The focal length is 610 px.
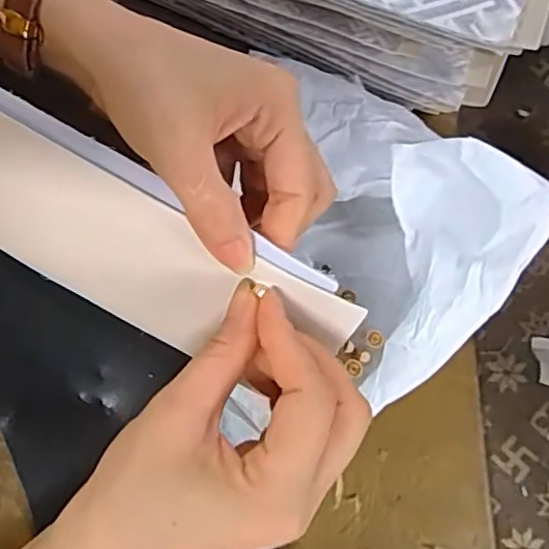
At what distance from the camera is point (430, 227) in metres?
0.34

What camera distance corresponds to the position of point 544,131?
42.3cm

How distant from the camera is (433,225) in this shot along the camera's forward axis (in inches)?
13.55

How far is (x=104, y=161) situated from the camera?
25.9cm

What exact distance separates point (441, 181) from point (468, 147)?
0.068ft

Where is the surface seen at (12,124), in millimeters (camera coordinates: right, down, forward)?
(-119, -69, 258)

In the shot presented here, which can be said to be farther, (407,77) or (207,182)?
(407,77)

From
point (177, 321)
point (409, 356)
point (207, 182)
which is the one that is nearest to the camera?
point (207, 182)

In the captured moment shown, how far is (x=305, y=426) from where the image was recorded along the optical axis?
0.23m

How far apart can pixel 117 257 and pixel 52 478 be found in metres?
0.13

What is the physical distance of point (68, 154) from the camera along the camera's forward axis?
0.848 ft

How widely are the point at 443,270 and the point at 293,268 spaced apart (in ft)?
0.35

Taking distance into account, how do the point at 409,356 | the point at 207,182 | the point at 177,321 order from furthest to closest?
the point at 409,356 → the point at 177,321 → the point at 207,182

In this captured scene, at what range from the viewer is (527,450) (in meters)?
0.39

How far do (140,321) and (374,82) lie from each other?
7.32 inches

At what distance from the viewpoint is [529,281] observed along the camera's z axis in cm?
40.5

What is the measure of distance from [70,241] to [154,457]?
0.377 ft

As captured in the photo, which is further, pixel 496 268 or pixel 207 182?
pixel 496 268

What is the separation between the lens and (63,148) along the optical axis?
0.26m

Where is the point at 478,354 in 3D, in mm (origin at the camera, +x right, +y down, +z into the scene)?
(108, 44, 385)

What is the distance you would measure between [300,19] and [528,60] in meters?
0.17

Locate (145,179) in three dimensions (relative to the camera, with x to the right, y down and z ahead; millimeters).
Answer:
(-57, -42, 259)

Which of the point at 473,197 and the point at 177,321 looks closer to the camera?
the point at 177,321
